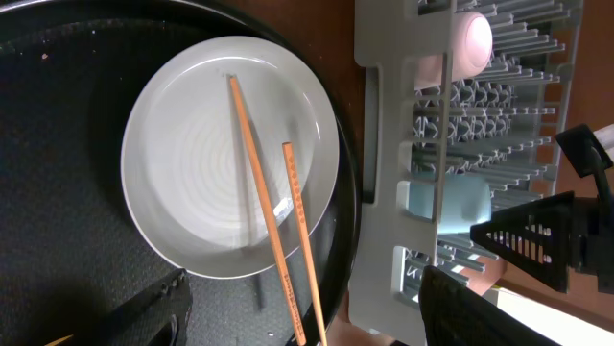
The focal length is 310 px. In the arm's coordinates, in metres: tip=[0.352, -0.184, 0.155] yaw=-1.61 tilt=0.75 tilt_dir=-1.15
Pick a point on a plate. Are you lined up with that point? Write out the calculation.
Plate: at (190, 195)
Going straight down, the gripper lands at: (158, 194)
Offset right in the image: about 0.023 m
Offset up in the image: about -0.003 m
Image right, in the arm's axes = (cos(yaw), sin(yaw)) = (cos(-1.61), sin(-1.61)) = (-0.039, -0.999)
Image up, in the arm's axes = (-sin(yaw), cos(yaw)) = (0.999, -0.039)
Move = offset right * image right + offset up * image up = 0.023 * (-0.039, -0.999) + (-0.003) * (0.999, -0.039) = (-0.004, -0.023) m
New position = tip + move = (0.352, -0.184) + (-0.004, -0.023) = (0.348, -0.207) m
Distance to move = sqrt((-0.004)^2 + (-0.023)^2) = 0.023 m
Lined up (within 0.02 m)? 0.023 >= 0.02, so no
